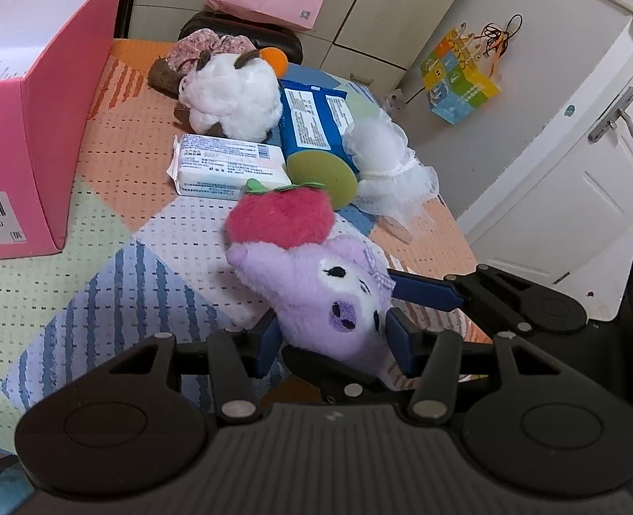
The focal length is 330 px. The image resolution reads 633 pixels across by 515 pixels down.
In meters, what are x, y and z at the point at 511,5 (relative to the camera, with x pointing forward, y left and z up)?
(0.641, -0.600, 0.774)

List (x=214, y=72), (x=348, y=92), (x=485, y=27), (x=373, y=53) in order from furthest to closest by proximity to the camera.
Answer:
1. (x=373, y=53)
2. (x=485, y=27)
3. (x=348, y=92)
4. (x=214, y=72)

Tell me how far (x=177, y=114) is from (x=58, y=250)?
13.9cm

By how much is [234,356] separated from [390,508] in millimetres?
61

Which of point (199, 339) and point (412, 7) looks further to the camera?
point (412, 7)

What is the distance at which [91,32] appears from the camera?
0.14 metres

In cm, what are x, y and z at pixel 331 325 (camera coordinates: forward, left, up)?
(14.0, -0.6, -3.0)

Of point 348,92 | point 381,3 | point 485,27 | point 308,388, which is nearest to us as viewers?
point 308,388

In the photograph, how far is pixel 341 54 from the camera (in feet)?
3.30

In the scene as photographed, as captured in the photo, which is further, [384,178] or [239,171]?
[384,178]

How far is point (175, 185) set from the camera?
0.670 feet

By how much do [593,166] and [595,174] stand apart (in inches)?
1.63

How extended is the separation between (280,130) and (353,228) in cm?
11.0

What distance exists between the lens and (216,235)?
7.78 inches

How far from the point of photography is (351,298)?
0.480 ft

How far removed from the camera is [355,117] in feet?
1.18

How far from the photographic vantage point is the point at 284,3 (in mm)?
681

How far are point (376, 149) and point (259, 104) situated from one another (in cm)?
9.1

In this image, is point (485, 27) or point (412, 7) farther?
point (412, 7)

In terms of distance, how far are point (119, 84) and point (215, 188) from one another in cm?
16.9

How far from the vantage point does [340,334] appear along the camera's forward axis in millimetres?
141

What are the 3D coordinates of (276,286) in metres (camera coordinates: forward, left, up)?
(0.136, 0.017, -0.012)

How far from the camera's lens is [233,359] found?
0.280 ft
